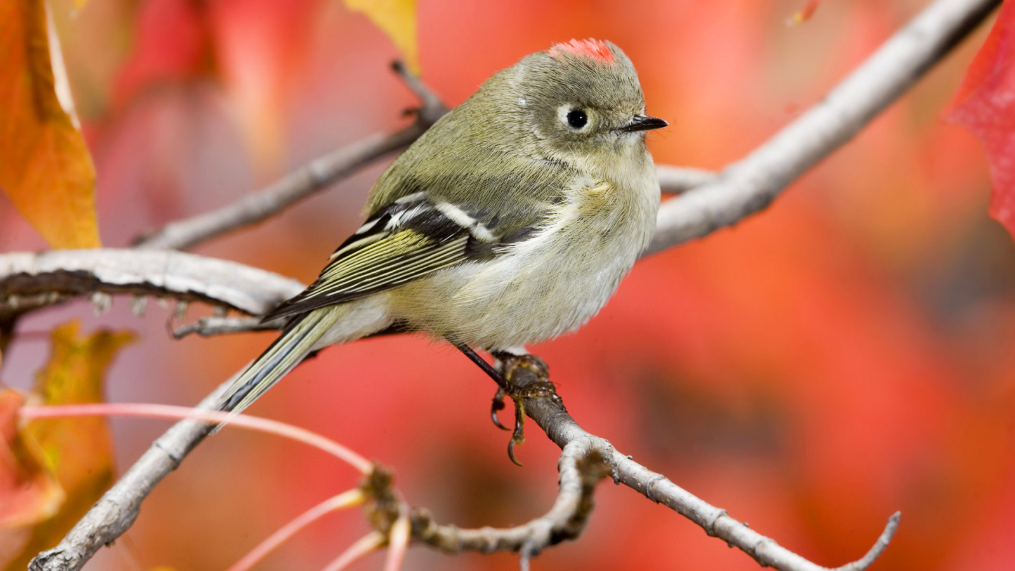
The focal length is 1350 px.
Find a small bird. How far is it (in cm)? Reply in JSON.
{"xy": [491, 219], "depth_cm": 24.1}
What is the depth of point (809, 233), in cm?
28.5
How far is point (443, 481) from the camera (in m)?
0.263
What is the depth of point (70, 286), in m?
0.233
